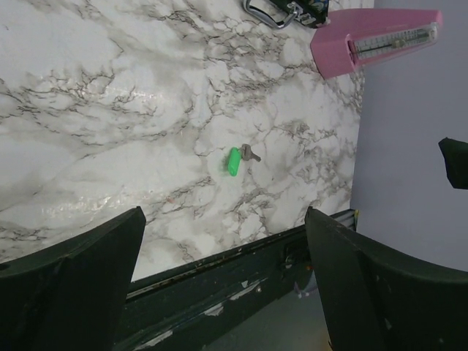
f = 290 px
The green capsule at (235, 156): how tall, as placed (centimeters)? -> 1.5
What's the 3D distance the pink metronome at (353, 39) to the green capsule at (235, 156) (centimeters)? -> 32.6
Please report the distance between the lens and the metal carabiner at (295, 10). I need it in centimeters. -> 43.7
